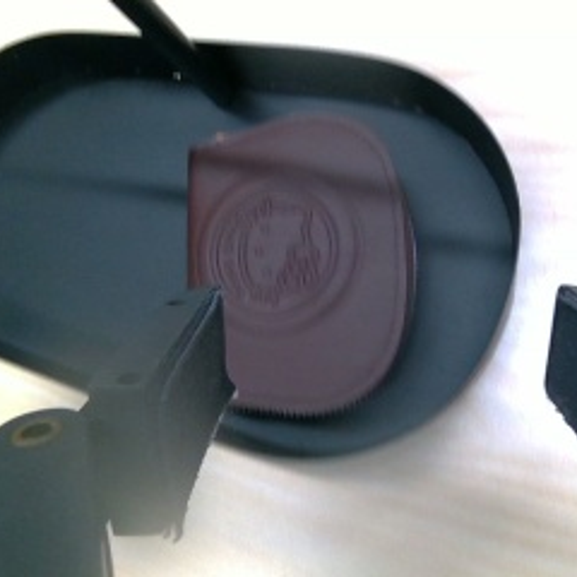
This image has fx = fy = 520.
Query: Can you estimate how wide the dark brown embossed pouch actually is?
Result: The dark brown embossed pouch is approximately 8 centimetres in width.
